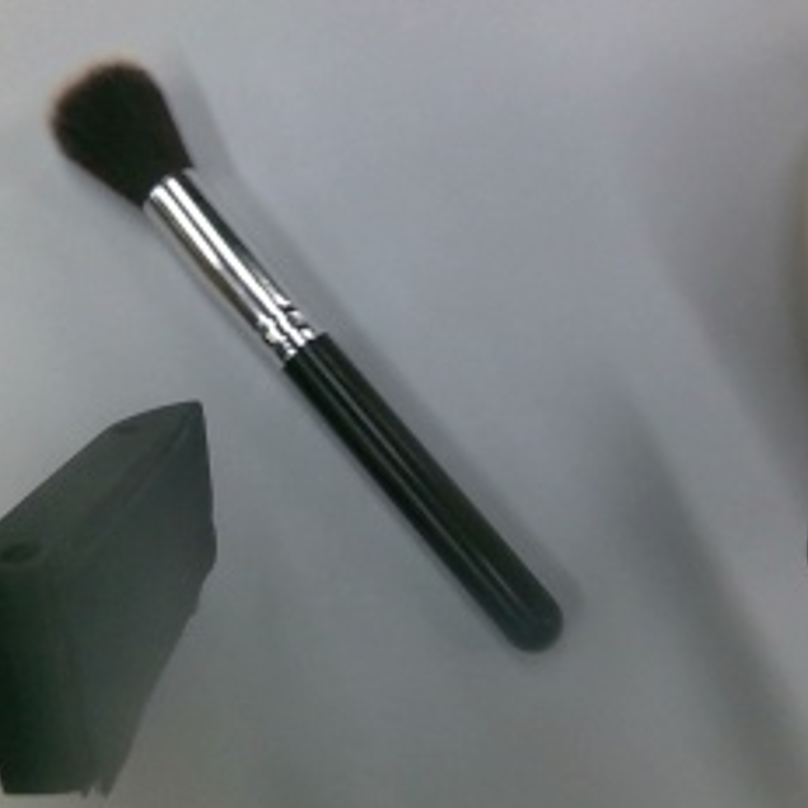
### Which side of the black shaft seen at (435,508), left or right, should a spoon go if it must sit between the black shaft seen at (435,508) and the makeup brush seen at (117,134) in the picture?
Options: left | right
left

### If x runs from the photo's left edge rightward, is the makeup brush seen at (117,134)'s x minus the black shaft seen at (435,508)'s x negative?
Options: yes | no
yes

